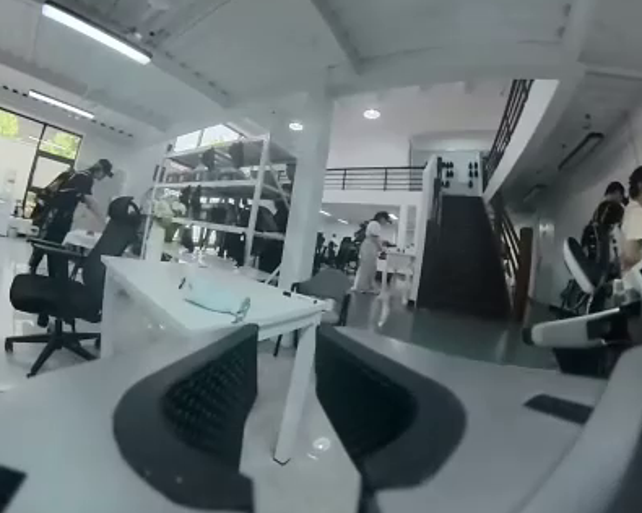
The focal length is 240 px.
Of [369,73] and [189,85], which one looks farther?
[189,85]

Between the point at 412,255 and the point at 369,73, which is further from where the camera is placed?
the point at 412,255

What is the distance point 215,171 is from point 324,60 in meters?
1.707

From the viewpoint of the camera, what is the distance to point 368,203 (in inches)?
306.87

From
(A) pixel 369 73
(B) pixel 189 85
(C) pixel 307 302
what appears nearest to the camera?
(C) pixel 307 302

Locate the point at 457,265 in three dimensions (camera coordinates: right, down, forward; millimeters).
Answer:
(2550, 227, 4452)

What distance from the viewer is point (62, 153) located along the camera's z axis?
3019 millimetres

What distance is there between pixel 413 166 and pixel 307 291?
22.438ft

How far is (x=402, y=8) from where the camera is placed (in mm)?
1325

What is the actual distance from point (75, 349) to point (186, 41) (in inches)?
116.69

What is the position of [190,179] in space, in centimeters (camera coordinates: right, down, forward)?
(-152.7, -88.0, 253.7)

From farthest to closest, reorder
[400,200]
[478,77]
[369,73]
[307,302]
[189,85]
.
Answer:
[400,200] → [189,85] → [369,73] → [478,77] → [307,302]

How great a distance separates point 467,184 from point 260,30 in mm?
8099

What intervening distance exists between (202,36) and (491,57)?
2.788 metres

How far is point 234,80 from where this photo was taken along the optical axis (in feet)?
8.119

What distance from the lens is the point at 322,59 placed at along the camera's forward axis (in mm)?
2054

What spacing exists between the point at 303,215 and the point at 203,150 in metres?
1.288

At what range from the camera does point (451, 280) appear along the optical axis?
4.265 m

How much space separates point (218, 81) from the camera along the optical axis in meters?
2.504

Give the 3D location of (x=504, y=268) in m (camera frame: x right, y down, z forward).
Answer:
(3.332, 0.328, 4.090)

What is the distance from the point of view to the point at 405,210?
7538 millimetres

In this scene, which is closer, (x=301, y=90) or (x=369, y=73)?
(x=369, y=73)

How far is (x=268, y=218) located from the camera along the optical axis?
223.4 cm
